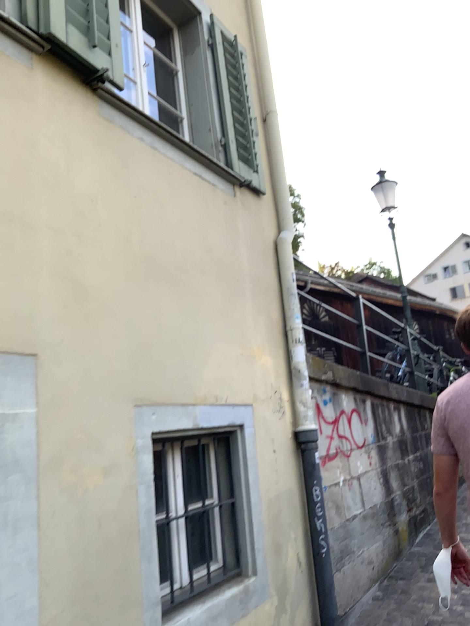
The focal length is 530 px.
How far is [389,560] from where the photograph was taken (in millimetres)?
4742

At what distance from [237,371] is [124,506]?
3.72ft

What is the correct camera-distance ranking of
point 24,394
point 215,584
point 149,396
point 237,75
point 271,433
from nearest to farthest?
point 24,394 < point 149,396 < point 215,584 < point 271,433 < point 237,75

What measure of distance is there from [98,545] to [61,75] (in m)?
1.90

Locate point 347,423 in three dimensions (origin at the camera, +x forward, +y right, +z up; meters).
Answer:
(4.43, 0.94, -0.94)

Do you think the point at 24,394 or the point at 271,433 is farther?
the point at 271,433

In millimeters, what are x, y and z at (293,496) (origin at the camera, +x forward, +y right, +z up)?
(3217, 354, -1134)

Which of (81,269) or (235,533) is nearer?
(81,269)

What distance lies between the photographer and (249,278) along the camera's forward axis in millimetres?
3400

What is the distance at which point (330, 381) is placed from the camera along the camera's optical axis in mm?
4305

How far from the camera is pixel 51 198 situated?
80.7 inches

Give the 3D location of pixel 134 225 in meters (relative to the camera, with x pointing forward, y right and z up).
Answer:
(2.48, -0.48, 0.41)

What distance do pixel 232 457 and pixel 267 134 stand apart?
240cm

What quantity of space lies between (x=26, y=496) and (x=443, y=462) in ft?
4.92

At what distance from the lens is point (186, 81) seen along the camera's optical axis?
136 inches

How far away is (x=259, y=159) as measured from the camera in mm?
3777

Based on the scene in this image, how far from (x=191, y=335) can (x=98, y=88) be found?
1.25 m

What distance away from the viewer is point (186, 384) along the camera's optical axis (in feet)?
8.48

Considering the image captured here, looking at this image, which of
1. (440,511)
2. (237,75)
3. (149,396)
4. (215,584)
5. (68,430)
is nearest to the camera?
(68,430)

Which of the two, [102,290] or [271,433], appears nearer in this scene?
[102,290]

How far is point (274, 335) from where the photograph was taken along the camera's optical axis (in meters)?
3.50

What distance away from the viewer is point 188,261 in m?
2.82

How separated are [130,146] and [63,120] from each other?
1.37ft
